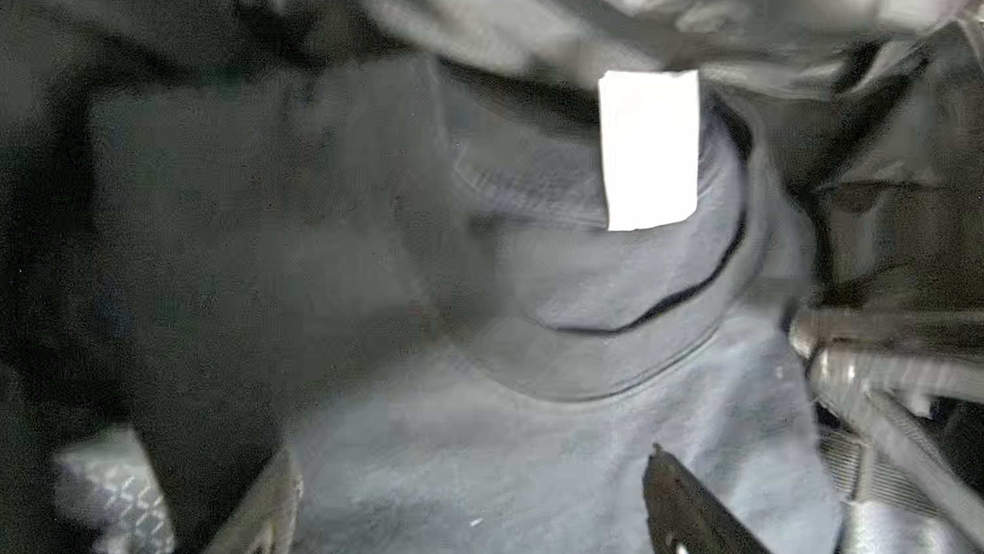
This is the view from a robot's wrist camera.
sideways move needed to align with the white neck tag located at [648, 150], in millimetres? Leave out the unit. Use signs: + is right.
+60
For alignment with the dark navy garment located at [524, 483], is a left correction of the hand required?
no
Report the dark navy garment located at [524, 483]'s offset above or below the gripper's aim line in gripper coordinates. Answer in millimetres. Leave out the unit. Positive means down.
+36
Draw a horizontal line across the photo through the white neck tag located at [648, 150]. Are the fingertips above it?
no
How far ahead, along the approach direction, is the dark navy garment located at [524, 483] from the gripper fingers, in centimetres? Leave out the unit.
2.5
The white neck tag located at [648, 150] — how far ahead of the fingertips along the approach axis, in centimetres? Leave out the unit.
7.8
